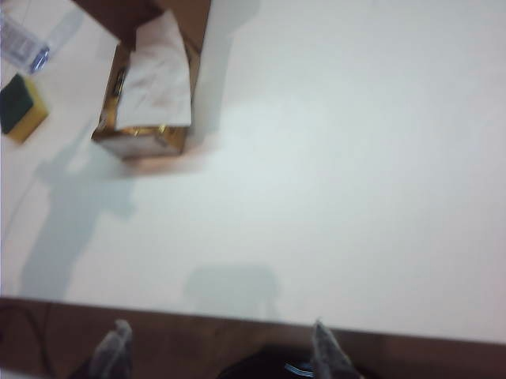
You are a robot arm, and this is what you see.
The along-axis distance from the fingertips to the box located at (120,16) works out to 40.2 cm.
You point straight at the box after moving 16.0 cm to the left and 3.3 cm up.
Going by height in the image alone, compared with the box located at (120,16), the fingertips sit lower.
